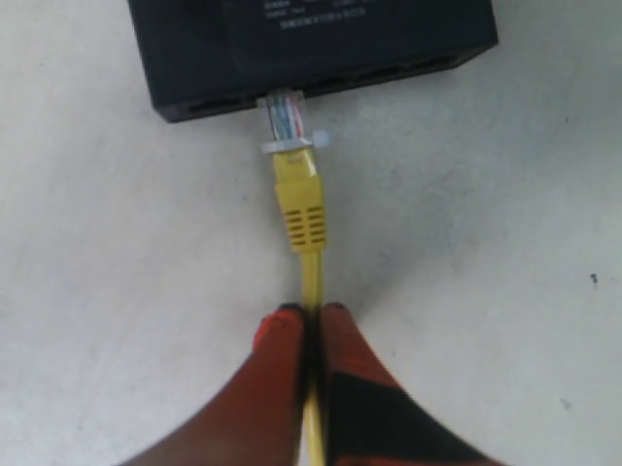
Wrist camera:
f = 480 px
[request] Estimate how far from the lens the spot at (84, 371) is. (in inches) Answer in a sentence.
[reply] The depth is 4.9 inches.
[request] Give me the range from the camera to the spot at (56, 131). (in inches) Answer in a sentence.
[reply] I'd estimate 4.8 inches.
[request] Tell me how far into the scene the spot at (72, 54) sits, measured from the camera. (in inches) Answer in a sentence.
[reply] The depth is 4.8 inches.
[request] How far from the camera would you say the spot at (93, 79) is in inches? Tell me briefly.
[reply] About 4.8 inches from the camera.
